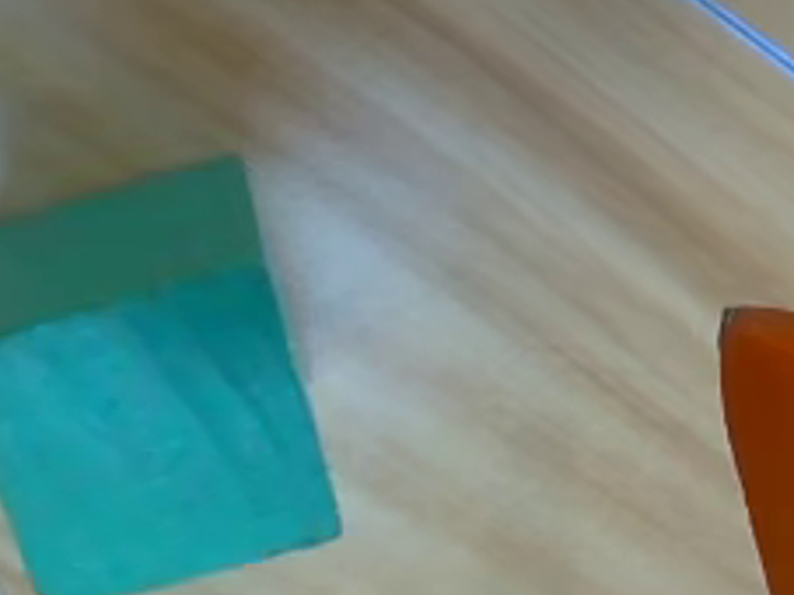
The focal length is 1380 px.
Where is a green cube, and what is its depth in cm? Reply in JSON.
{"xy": [148, 383], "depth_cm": 16.5}
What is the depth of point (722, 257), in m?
0.21
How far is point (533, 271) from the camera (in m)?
0.21
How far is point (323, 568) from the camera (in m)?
0.23
